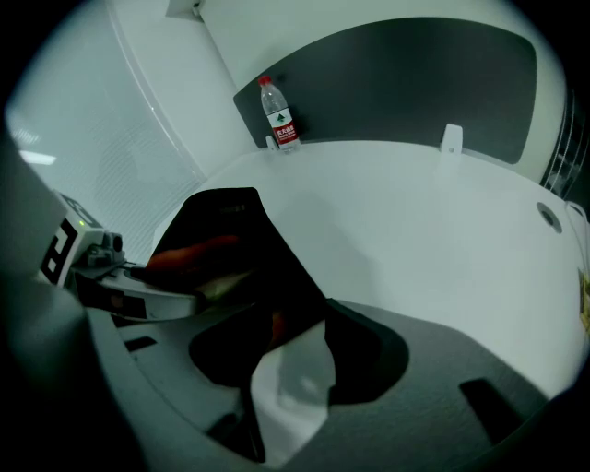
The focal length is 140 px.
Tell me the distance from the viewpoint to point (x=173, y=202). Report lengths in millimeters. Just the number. 578
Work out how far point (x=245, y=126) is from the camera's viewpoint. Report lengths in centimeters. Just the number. 66.5
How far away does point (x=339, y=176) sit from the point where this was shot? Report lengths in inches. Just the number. 8.7
